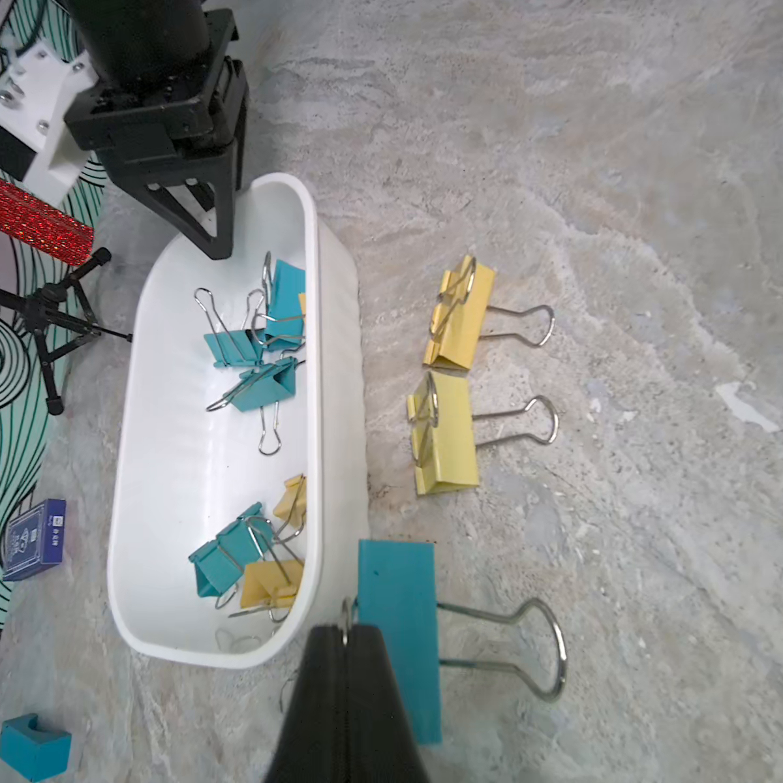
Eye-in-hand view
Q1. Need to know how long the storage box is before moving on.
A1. about 0.240 meters

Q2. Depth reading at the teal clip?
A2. about 0.120 meters

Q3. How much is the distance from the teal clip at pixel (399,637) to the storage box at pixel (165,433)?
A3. about 0.238 meters

